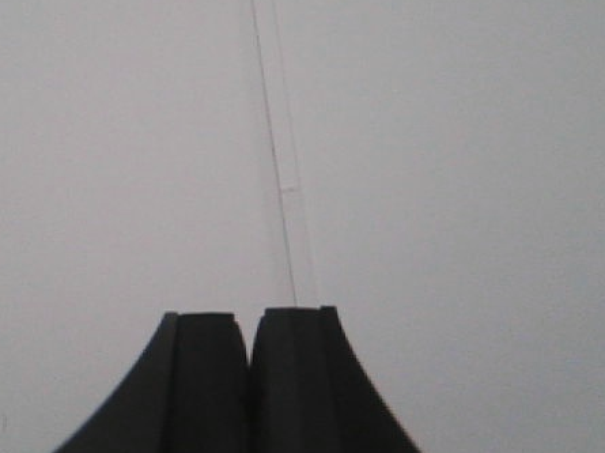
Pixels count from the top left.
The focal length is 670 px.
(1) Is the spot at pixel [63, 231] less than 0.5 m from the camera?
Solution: No
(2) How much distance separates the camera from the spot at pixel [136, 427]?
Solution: Around 0.080 m
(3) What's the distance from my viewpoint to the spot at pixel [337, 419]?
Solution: Around 0.085 m
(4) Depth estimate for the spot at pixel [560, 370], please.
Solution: Around 0.863 m
